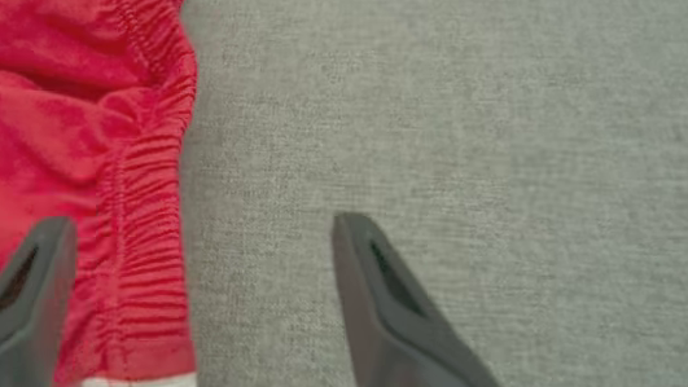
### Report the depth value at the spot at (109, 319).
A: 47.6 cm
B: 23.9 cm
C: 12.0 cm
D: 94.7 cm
C: 12.0 cm

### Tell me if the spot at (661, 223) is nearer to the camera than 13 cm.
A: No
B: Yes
A: No

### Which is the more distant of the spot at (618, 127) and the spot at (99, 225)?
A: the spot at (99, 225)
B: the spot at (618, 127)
B: the spot at (618, 127)

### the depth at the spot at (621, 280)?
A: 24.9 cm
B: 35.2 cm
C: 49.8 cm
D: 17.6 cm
D: 17.6 cm

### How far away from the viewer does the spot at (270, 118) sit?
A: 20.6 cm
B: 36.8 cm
A: 20.6 cm

